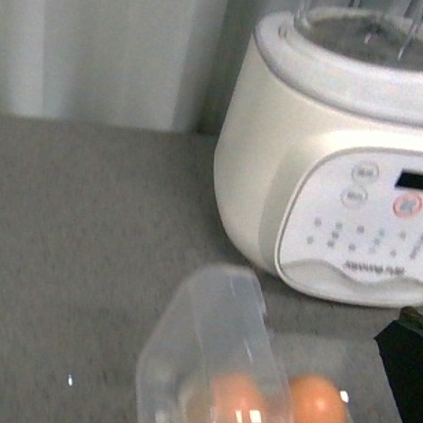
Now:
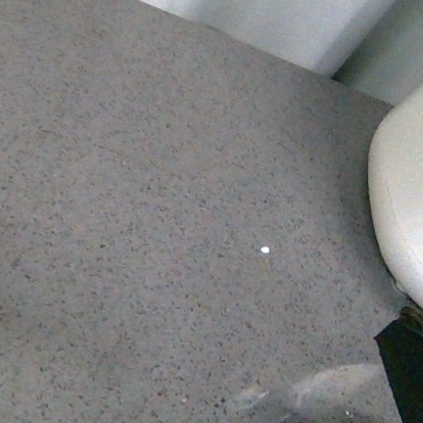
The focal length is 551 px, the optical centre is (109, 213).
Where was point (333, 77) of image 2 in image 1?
[194, 131]
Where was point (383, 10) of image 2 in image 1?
[198, 70]
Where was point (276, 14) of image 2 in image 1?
[125, 96]
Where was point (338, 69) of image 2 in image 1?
[196, 124]
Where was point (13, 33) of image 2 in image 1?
out of view
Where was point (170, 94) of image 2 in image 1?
[50, 173]
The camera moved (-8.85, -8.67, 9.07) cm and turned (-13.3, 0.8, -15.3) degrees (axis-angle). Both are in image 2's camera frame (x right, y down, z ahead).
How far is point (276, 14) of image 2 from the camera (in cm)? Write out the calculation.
Same point in image 1: (125, 96)
Lens distortion: small
With the camera's turn undone = (125, 96) rotated by (13.3, -0.8, 15.3) degrees = (169, -37)
Disparity in x = 169 - 276 = -107 px
Pixels from centre = 169 - 109 = 60 px
Depth = (focal length * move right - pixels from centre * move ahead) / disparity = (551 * (-8.85) - 60 * 9.07) / (-107) = (-4876.35 - 544.2) / (-107) = -5420.55 / (-107) = 50.7 cm
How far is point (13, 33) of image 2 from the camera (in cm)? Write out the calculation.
Same point in image 1: out of view, so can't triangulate
Estimated depth: about 42.9 cm
